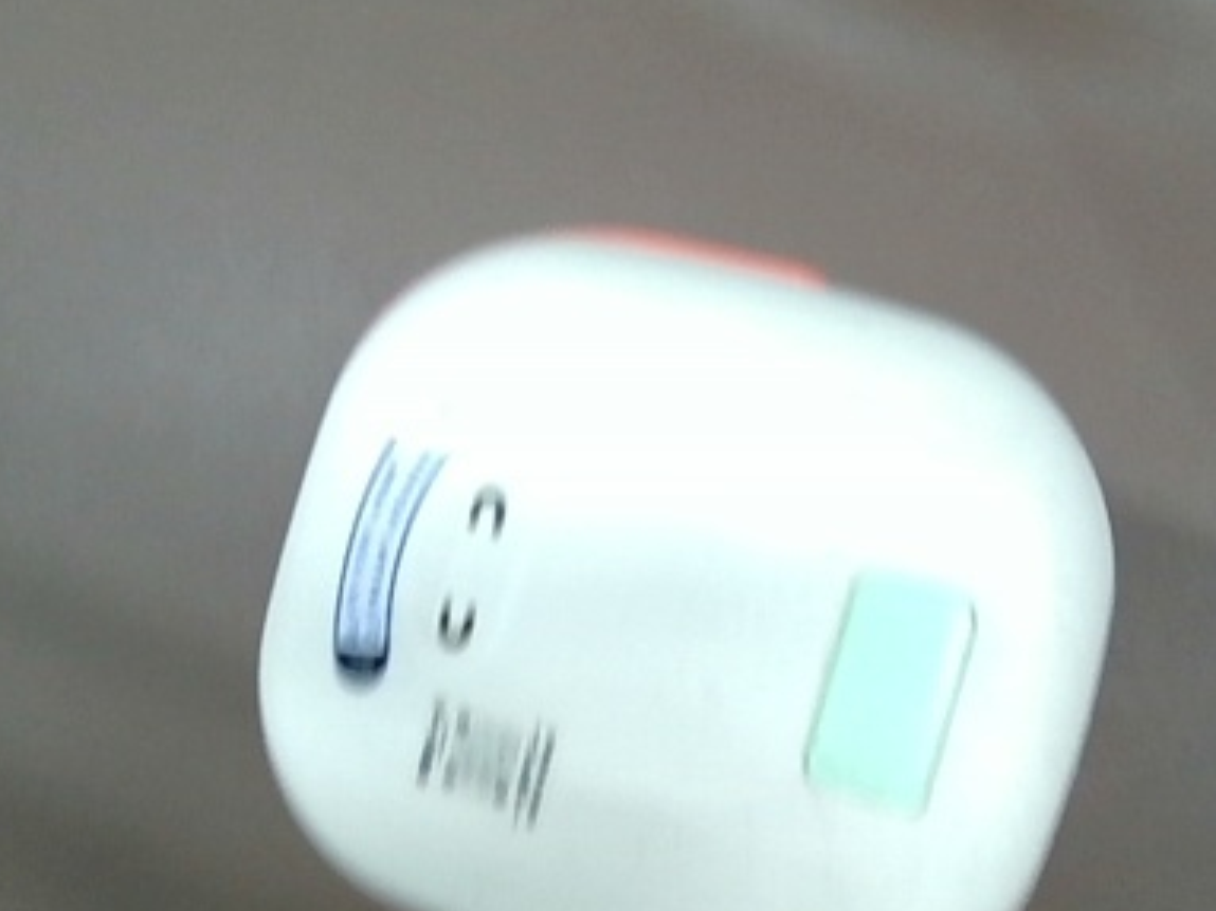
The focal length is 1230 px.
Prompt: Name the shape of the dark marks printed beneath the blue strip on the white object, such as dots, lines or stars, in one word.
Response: Lines

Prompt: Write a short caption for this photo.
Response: Blurry white rounded device on grey-brown background

Prompt: Quick question, how long is the button at (887, 699)?
Response: It's 4.9 cm long.

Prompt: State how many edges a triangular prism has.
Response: A triangular prism has nine edges.

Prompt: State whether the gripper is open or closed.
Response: The gripper can't be seen in this photo, so there's no telling whether it is open or closed.

Prompt: Estimate the distance that separates the button at (887, 699) and the object at (681, 664).
Response: Straight line: 4.4 cm.

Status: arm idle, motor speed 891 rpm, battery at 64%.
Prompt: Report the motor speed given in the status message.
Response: 891 rpm

Prompt: Depth estimate for the button at (887, 699), please.
Response: 25.6 cm.

